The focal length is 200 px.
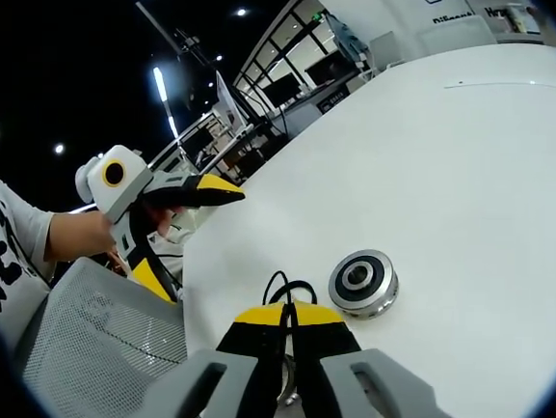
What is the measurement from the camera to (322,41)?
2.618 m

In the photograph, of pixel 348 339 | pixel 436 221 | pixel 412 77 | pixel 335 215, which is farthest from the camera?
pixel 412 77

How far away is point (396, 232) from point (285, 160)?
0.383 meters

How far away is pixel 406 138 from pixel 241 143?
58.1cm

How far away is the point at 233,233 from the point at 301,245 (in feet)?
0.565

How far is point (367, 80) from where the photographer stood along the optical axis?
1.832 metres

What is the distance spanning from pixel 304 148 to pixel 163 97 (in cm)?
368.9

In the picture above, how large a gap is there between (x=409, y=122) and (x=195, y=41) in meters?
0.858

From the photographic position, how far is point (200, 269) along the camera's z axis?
0.314 meters

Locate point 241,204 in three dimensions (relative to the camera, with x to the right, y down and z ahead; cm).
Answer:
(-8.0, -1.0, 44.0)

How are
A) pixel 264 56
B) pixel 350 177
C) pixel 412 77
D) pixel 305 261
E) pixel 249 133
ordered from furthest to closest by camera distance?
pixel 264 56 → pixel 249 133 → pixel 412 77 → pixel 350 177 → pixel 305 261

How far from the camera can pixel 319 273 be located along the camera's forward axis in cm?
15.7

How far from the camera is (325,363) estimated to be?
5.0 cm

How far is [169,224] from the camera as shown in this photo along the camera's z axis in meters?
0.244

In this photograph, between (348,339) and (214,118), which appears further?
(214,118)

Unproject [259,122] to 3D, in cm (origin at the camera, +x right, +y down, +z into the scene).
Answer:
(-7.3, -33.7, 74.3)

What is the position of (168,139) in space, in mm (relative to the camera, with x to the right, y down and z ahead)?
(-3012, -1877, 4769)

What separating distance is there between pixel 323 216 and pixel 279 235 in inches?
2.31

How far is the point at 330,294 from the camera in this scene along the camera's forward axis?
115 millimetres

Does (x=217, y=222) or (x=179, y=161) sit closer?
(x=217, y=222)

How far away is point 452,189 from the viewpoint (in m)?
0.118

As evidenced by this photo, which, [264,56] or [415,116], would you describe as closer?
[415,116]

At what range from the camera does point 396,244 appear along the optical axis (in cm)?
12.6
